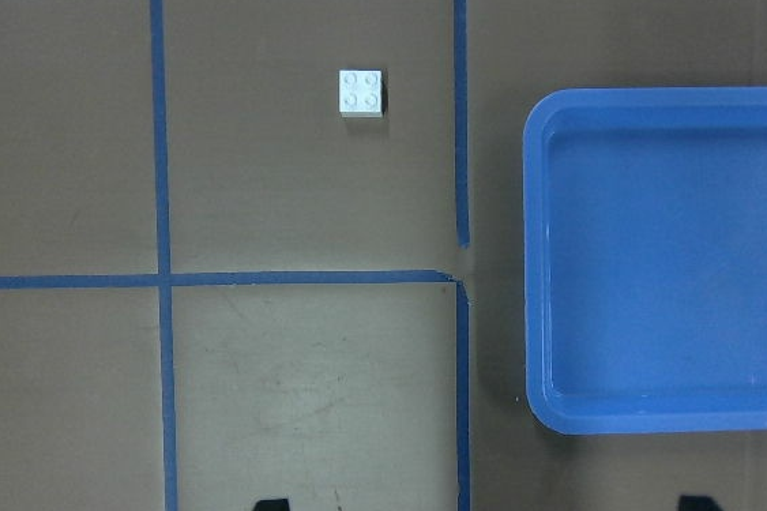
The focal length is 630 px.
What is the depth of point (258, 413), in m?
0.522
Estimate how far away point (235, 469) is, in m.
0.524
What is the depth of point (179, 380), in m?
0.519
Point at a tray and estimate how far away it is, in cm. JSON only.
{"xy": [699, 217], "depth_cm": 51.7}
